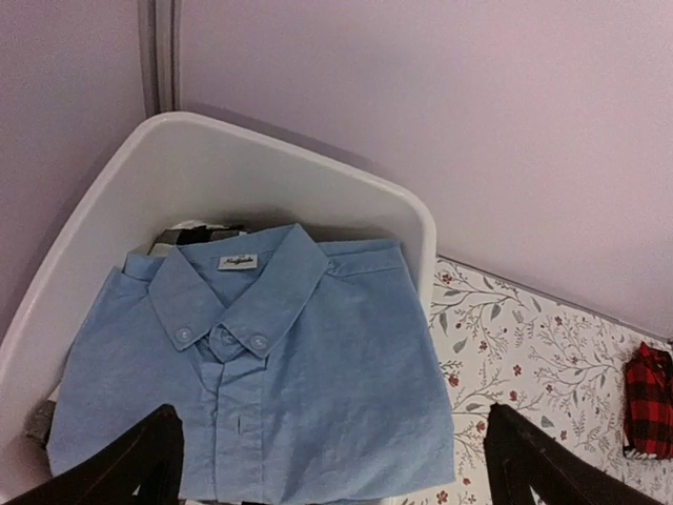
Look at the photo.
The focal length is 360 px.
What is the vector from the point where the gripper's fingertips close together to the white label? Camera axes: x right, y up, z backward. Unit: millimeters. [-75, 39, -203]
